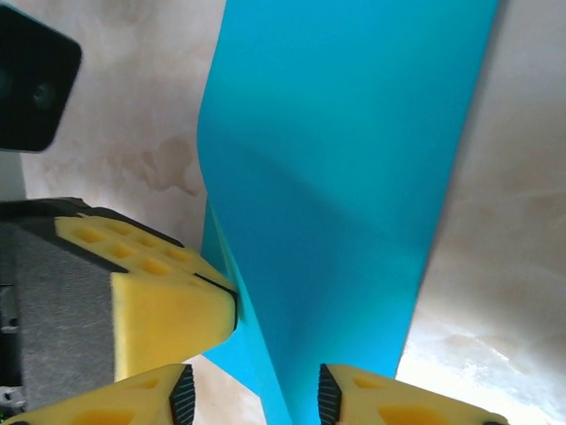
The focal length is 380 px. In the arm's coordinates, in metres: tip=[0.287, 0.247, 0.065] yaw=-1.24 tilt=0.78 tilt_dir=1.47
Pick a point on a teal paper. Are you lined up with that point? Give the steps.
Teal paper: at (336, 101)
Going straight down, the gripper lands at: (360, 321)
Gap right in the image: about -0.011 m
Gap up in the image: about 0.075 m
Image right, in the arm's axes = (cos(yaw), sin(yaw)) = (cos(-1.24), sin(-1.24)) = (0.325, -0.946)
Image up, in the arm's axes = (-sin(yaw), cos(yaw)) = (0.946, 0.325)
Move = gap right * image right + gap up * image up = -0.011 * (0.325, -0.946) + 0.075 * (0.946, 0.325) = (0.067, 0.035) m
New position = tip + move = (0.287, 0.247) + (0.067, 0.035) = (0.354, 0.282) m
Distance to move = sqrt(0.067^2 + 0.035^2) = 0.076 m
Lined up (within 0.02 m)? 0.076 >= 0.02, so no
